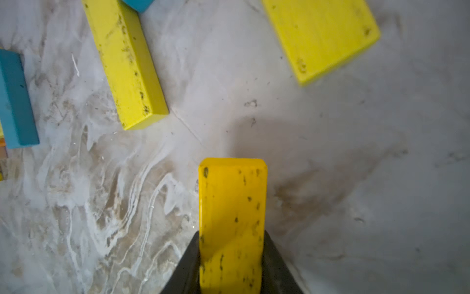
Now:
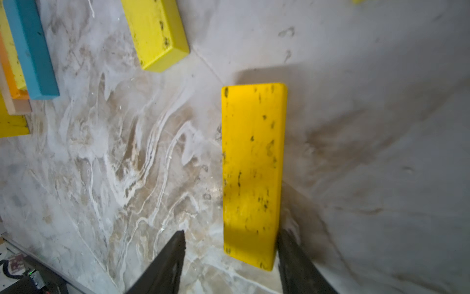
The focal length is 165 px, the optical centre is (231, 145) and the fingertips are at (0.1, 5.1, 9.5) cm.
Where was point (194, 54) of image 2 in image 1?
[173, 115]
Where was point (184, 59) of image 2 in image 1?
[163, 118]
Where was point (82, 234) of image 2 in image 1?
[57, 288]
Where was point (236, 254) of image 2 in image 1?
out of view
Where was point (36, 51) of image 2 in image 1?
[17, 102]
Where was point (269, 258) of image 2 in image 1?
out of view
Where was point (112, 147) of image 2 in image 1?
[93, 195]
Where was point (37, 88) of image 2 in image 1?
[15, 138]
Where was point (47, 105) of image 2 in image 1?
[25, 152]
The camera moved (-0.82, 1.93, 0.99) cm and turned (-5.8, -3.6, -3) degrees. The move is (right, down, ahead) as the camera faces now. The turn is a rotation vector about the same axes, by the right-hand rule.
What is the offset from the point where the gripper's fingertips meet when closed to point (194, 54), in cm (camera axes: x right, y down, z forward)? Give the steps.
In image 1: (173, 115)
Lens distortion: small, but non-square pixels can throw off triangulation
Estimated depth: about 9.9 cm
Right of the camera: about -2.2 cm
Down from the camera: about -5.1 cm
Offset = (right, down, depth) - fingertips = (-2.2, -5.1, 9.9) - (0.1, 5.1, 9.5) = (-2.3, -10.2, 0.4) cm
Would closing now pinch that exact spot? no
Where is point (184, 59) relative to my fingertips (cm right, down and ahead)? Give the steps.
In image 1: (163, 118)
Lens distortion: small, but non-square pixels can throw off triangulation
Estimated depth: about 10.2 cm
Right of the camera: about -2.9 cm
Down from the camera: about -5.0 cm
Offset = (right, down, depth) - fingertips = (-2.9, -5.0, 10.2) - (0.1, 5.1, 9.5) = (-3.0, -10.1, 0.7) cm
Would closing now pinch that exact spot? no
